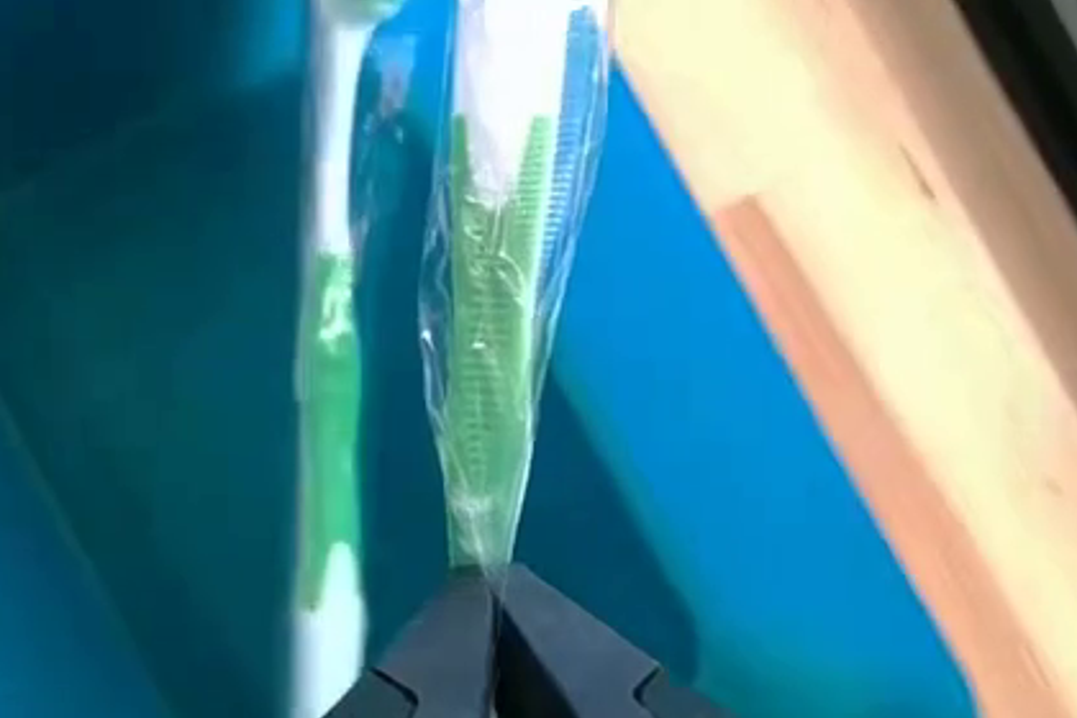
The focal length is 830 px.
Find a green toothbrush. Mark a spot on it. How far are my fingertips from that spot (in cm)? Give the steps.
Where the fingertips would meet: pixel (499, 592), depth ≈ 10.9 cm
Green toothbrush: pixel (493, 326), depth ≈ 10.1 cm
Ahead = object depth - fingertip depth = 10.1 - 10.9 = -0.8 cm
Right of the fingertips ≈ -0.1 cm
Down from the fingertips ≈ -3.4 cm
Distance = sqrt(ahead^2 + right^2 + down^2) = sqrt((-0.8)^2 + (-0.1)^2 + (-3.4)^2) = 3.5 cm
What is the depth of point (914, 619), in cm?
12.2
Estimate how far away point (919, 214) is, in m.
0.193
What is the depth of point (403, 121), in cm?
12.8
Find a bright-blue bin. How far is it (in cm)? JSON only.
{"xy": [73, 375], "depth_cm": 16.8}
